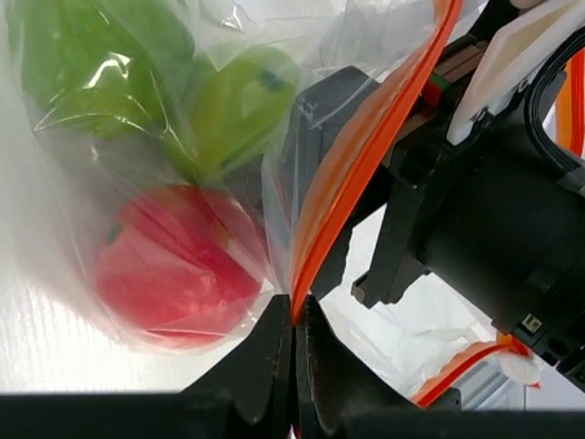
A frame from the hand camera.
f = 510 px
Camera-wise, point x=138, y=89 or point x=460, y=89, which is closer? point x=460, y=89
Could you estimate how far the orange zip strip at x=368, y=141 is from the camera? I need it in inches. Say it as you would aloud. five inches
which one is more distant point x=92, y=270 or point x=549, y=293 point x=92, y=270
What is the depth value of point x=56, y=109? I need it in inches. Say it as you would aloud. nine inches
